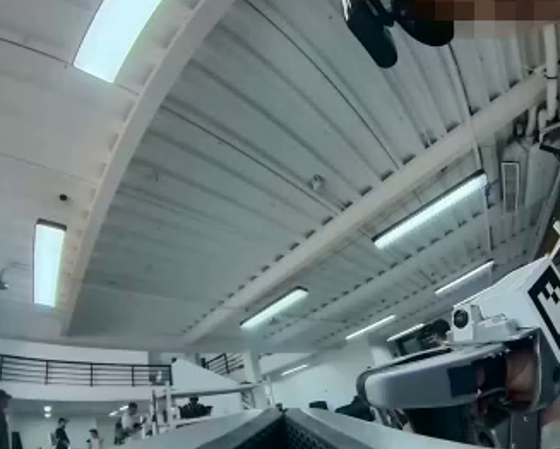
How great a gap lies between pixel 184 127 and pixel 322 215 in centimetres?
150.2

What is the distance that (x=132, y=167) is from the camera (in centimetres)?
167.6

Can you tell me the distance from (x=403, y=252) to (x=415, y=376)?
3.855m

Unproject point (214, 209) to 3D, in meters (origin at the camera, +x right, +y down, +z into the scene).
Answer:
(-0.545, -0.132, 2.179)

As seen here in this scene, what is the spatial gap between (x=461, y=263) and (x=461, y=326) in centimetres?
539.9

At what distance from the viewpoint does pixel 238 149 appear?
71.93 inches

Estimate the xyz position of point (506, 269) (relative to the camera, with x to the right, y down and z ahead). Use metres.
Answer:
(4.903, 0.735, 4.555)

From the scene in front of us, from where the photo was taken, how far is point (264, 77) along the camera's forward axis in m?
1.507

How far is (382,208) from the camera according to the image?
2.464m

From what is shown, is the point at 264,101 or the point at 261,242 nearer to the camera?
the point at 264,101

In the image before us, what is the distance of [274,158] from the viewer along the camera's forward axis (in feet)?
6.424

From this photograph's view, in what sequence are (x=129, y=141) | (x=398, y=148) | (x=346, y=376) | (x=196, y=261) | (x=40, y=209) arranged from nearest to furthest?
(x=129, y=141), (x=40, y=209), (x=398, y=148), (x=196, y=261), (x=346, y=376)

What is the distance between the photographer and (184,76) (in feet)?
4.517

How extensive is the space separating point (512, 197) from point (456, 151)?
5.612 feet

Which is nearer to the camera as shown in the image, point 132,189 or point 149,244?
point 132,189

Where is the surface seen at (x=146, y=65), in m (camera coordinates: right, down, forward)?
(-0.692, -0.875, 1.252)

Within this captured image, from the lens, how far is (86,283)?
2.372 m

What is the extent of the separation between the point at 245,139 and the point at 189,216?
82.4 cm

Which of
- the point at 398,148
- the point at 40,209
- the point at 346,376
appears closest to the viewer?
the point at 40,209

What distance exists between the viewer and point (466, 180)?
81.52 inches

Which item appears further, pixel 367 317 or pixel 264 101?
pixel 367 317

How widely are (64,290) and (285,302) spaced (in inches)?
102.68

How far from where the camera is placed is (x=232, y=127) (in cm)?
169.2
